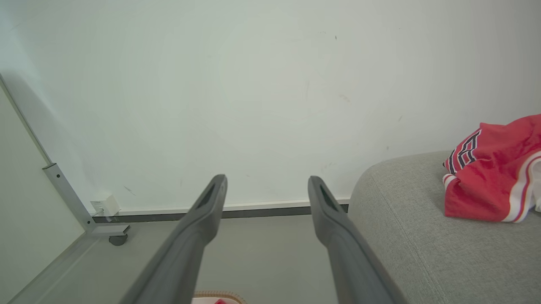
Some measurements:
Quick one: depth of the garment at <490, 173>? Report lengths in millimeters.
243

Tell me the distance between point <83, 63> and point <123, 61>. Report lengths in millimeters.
155

Estimate how far from the lens the seat at <401, 211> is. Report lengths in millimeters.
313

the depth at point <123, 61>? Report lengths in millimeters.
632

How much further from the lens than point <305, 260> is point <263, 229>? Report lengths in millimeters.
150

